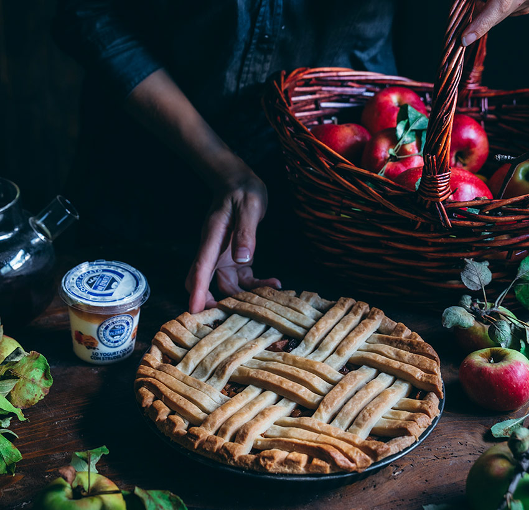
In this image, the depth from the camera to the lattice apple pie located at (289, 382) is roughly 71.4 cm.
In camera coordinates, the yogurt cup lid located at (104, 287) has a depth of 76.1 cm.
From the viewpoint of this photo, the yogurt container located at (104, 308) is 74.3 cm away.
